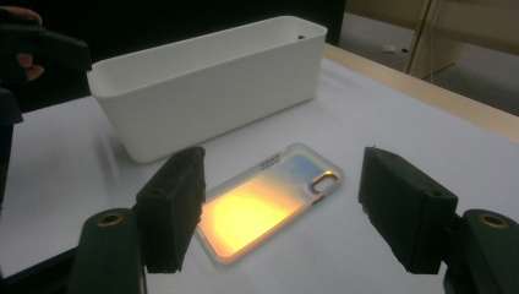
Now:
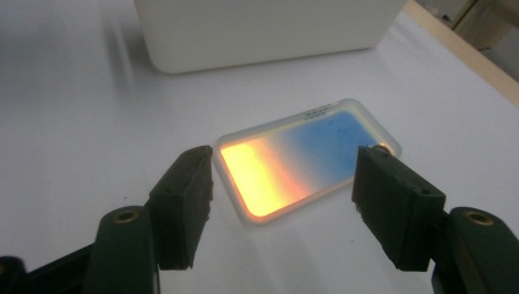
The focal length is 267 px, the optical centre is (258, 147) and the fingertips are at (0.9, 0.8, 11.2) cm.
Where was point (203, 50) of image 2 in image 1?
[167, 138]
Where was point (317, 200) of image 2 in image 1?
[280, 230]
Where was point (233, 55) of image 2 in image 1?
[193, 135]
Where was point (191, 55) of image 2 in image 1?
[159, 144]
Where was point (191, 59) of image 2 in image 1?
[160, 147]
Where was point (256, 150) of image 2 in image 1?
[222, 203]
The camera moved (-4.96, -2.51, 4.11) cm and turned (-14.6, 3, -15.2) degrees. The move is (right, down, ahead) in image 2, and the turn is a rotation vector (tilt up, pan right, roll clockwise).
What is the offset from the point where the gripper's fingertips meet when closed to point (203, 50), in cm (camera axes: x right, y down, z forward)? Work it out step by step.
Same point in image 1: (167, 138)
Lens distortion: small
Corrected for the turn = (167, 138) rotated by (14.6, -3, 15.2) degrees = (161, 40)
Parallax in x = 161 - 203 = -42 px
Pixels from centre = 161 - 258 = -97 px
Depth = (focal length * move right - pixels from centre * move ahead) / parallax = (267 * (-4.96) - (-97) * 4.11) / (-42) = (-1324.32 - (-398.67)) / (-42) = -925.65 / (-42) = 22.0 cm
Right of the camera = (x - centre x) * depth / focal length = (203 - 258) * 22.0 / 267 = -4.5 cm
Down from the camera = (y - centre y) * depth / focal length = (50 - 147) * 22.0 / 267 = -8.0 cm
From the fingertips = (right, down, depth) - fingertips = (-4.5, -8.0, 22.0) - (0.9, 0.8, 11.2) = (-5.4, -8.8, 10.8) cm
Between the fingers? no
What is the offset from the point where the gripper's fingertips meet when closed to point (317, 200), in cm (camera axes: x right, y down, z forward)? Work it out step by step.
Same point in image 1: (280, 230)
Lens distortion: small
Corrected for the turn = (280, 230) rotated by (14.6, -3, 15.2) degrees = (253, 161)
Parallax in x = 253 - 317 = -64 px
Pixels from centre = 253 - 258 = -5 px
Depth = (focal length * move right - pixels from centre * move ahead) / parallax = (267 * (-4.96) - (-5) * 4.11) / (-64) = (-1324.32 - (-20.55)) / (-64) = -1303.77 / (-64) = 20.4 cm
Right of the camera = (x - centre x) * depth / focal length = (317 - 258) * 20.4 / 267 = 4.5 cm
Down from the camera = (y - centre y) * depth / focal length = (200 - 147) * 20.4 / 267 = 4.0 cm
From the fingertips = (right, down, depth) - fingertips = (4.5, 4.0, 20.4) - (0.9, 0.8, 11.2) = (3.6, 3.2, 9.2) cm
Between the fingers? no
